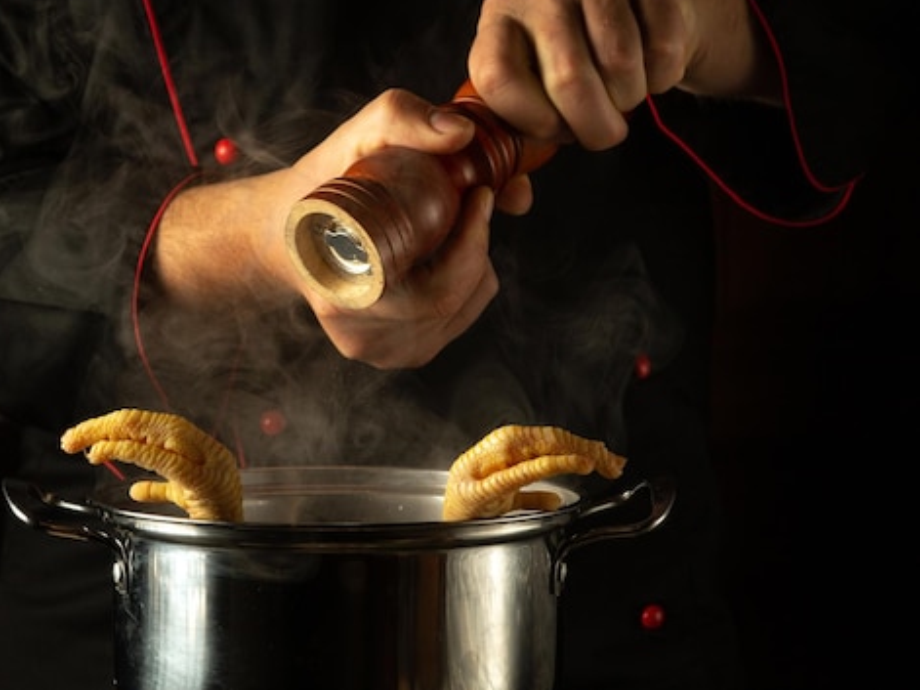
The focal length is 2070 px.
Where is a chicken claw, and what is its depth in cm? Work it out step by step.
Position in the image: (167, 458)
Edge pixels: (83, 421), (241, 495)
Span in the image = sqrt((241 - 83)^2 + (495 - 421)^2) = 174 px
Actual span ≈ 8.6 cm
Distance = focal length * actual span / span in the image = 2070 * 8.6 / 174 = 102.3 cm
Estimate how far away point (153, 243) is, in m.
1.367
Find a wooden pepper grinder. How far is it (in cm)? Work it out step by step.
Position in the image: (399, 206)
Edge pixels: (301, 272), (514, 131)
Span in the image = sqrt((514 - 301)^2 + (272 - 131)^2) = 255 px
Actual span ≈ 13.2 cm
Distance = focal length * actual span / span in the image = 2070 * 13.2 / 255 = 107.2 cm
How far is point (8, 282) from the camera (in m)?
1.381
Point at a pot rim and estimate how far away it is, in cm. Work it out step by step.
Position in the image: (340, 528)
Edge pixels: (86, 505), (579, 513)
Span in the image = sqrt((579 - 86)^2 + (513 - 505)^2) = 493 px
Actual span ≈ 23.3 cm
Distance = focal length * actual span / span in the image = 2070 * 23.3 / 493 = 97.8 cm
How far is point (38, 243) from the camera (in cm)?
137.5
